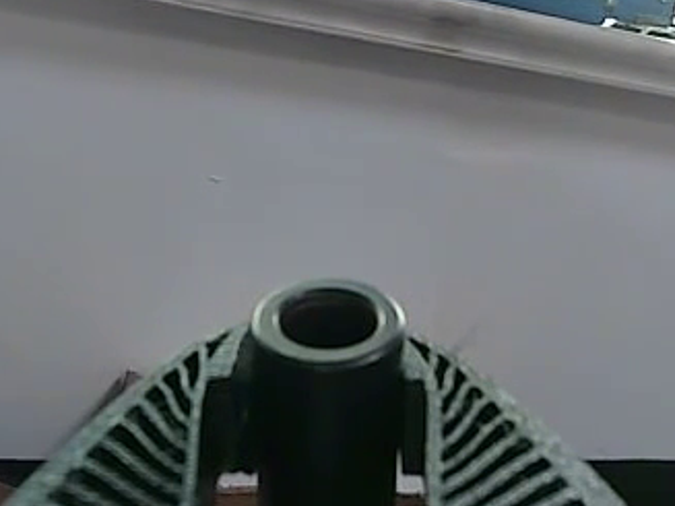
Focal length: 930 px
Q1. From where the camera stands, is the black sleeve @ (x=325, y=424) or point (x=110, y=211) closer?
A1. black sleeve @ (x=325, y=424)

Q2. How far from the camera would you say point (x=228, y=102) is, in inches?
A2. 18.8

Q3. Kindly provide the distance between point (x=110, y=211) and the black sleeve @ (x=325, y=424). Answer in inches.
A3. 14.8

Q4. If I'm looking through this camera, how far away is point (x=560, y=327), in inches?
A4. 23.4

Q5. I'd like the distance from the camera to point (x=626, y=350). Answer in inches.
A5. 24.3

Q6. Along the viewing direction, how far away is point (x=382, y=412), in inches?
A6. 4.9

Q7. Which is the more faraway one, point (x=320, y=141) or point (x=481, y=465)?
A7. point (x=320, y=141)

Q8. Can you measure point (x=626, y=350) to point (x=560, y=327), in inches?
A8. 2.2

